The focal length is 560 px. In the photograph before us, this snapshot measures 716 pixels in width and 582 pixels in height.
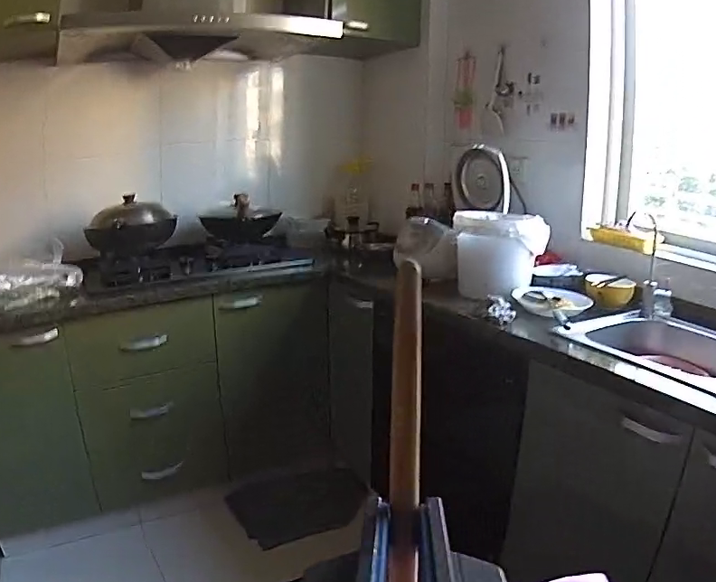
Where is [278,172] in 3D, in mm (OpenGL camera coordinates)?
(-335, 508, -2312)

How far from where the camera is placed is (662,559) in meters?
0.845

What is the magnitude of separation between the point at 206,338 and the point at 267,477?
635 millimetres

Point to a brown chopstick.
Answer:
[407,402]

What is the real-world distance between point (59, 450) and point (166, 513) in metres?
0.462

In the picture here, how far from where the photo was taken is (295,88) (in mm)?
2283

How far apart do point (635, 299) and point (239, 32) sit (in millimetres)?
1486

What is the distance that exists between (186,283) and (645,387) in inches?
51.13

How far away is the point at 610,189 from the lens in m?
1.632

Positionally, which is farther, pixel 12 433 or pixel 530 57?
pixel 530 57

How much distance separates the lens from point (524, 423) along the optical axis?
116.4 cm

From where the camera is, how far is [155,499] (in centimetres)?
171.1

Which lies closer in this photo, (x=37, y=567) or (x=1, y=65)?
(x=37, y=567)

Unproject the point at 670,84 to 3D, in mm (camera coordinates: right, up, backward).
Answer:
(922, 670, -1424)

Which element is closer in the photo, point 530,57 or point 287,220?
point 530,57

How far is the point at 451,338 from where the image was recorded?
1.356 m

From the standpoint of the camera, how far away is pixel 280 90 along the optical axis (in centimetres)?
225.1

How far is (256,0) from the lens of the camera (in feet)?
6.840
